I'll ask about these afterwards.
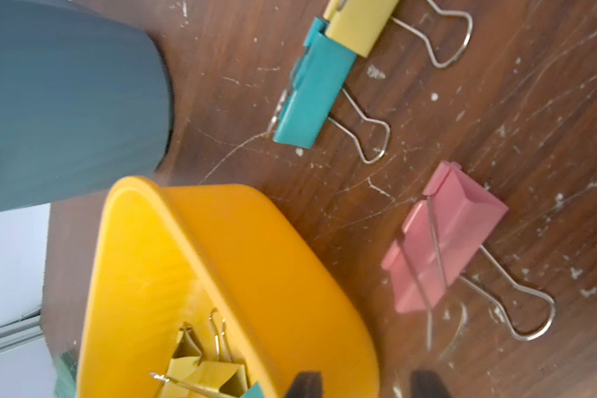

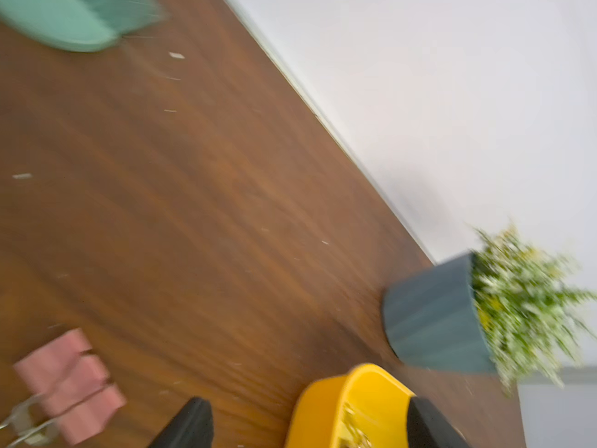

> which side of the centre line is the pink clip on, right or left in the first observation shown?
right
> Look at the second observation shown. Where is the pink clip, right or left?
left
